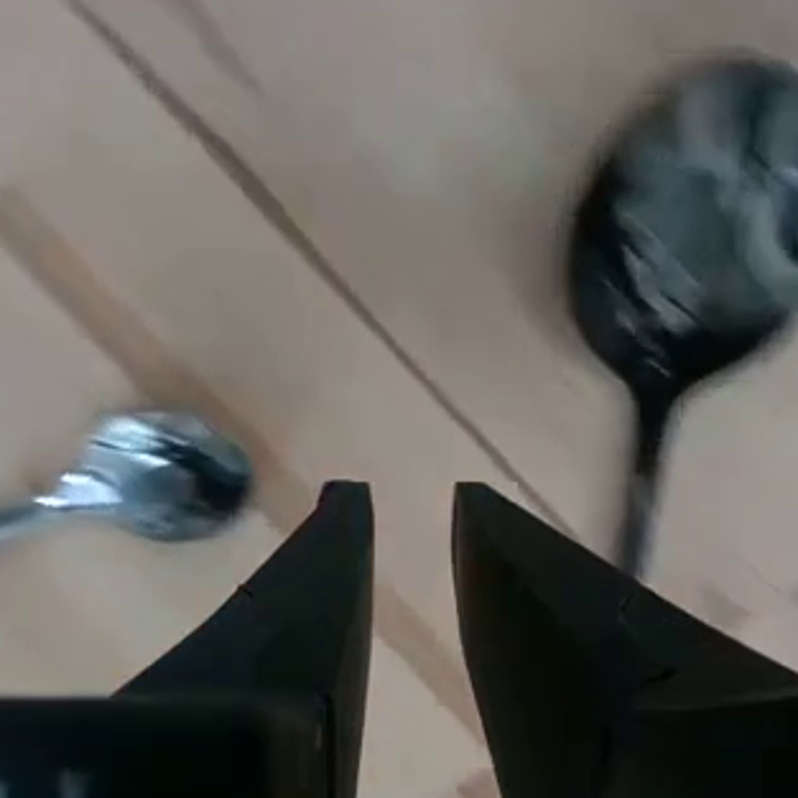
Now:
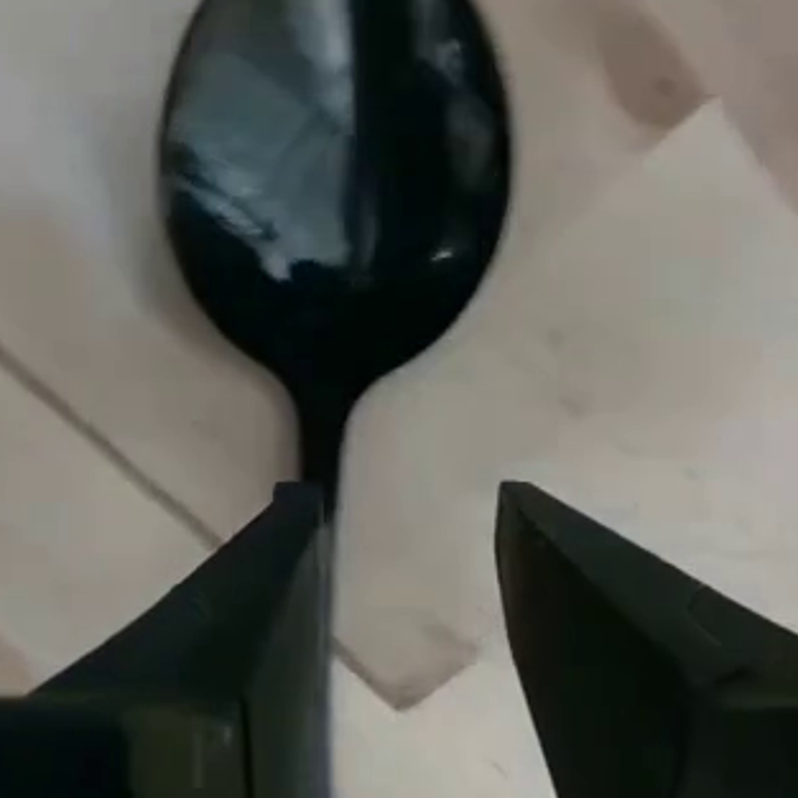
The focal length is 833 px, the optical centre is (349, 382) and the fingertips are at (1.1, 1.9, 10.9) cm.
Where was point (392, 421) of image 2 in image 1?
[702, 426]
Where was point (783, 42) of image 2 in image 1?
out of view
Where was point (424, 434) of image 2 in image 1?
[726, 438]
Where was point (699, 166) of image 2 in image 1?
out of view
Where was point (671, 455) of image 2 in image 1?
out of view
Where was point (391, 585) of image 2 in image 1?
[686, 555]
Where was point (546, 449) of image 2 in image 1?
out of view
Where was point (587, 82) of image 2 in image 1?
out of view
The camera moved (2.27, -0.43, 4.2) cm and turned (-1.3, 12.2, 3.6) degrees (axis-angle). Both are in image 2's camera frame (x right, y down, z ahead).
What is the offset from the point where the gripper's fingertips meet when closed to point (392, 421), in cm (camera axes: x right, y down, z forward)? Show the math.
Match in image 1: (702, 426)
Lens distortion: small
With the camera's turn undone = (702, 426) rotated by (1.3, -12.2, -3.6) degrees = (509, 389)
Shift in x = 509 − 392 = 117 px
Pixels from centre = 509 − 349 = 160 px
Depth = (focal length × move right − pixels from centre × move ahead) ÷ shift = (833 × 2.27 − 160 × 4.2) ÷ 117 = (1890.91 − 672) ÷ 117 = 1218.91 ÷ 117 = 10.4 cm
Right of the camera = (x − centre x) × depth ÷ focal length = (392 − 349) × 10.4 ÷ 833 = 0.5 cm
Down from the camera = (y − centre y) × depth ÷ focal length = (421 − 382) × 10.4 ÷ 833 = 0.5 cm
From the fingertips = (right, down, depth) − fingertips = (0.5, 0.5, 10.4) − (1.1, 1.9, 10.9) = (-0.6, -1.4, -0.5) cm
Between the fingers? maybe
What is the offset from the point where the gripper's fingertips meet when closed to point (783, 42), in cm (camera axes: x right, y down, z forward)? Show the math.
Match in image 1: out of view, so can't triangulate
Estimated depth ≈ 9.7 cm
Right of the camera = (x − centre x) × depth ÷ focal length = (783 − 349) × 9.7 ÷ 833 = 5.1 cm
Down from the camera = (y − centre y) × depth ÷ focal length = (42 − 382) × 9.7 ÷ 833 = -4.0 cm
From the fingertips = (right, down, depth) − fingertips = (5.1, -4.0, 9.7) − (1.1, 1.9, 10.9) = (4.0, -5.9, -1.2) cm
Between the fingers? no
